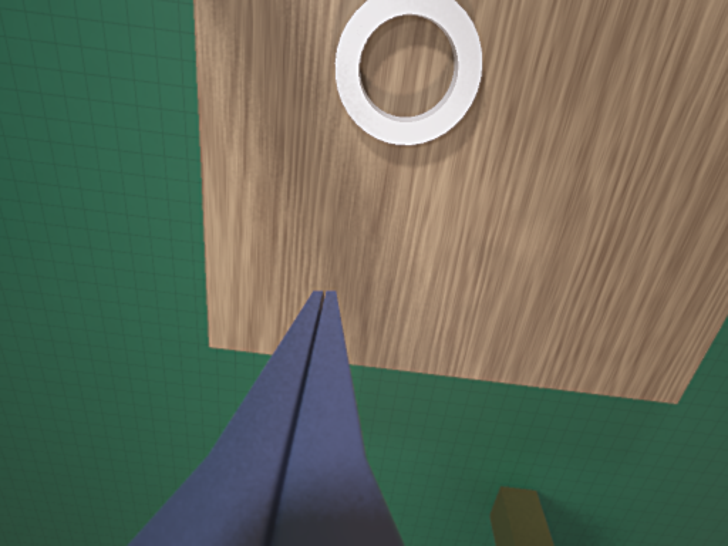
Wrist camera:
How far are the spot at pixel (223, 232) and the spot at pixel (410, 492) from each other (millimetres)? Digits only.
1536

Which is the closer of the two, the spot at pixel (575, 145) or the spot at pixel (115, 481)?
spot at pixel (575, 145)

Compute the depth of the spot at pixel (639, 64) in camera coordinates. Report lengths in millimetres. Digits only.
369

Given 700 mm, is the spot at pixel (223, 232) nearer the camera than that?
Yes.

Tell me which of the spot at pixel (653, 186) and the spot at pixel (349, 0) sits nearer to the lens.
spot at pixel (349, 0)

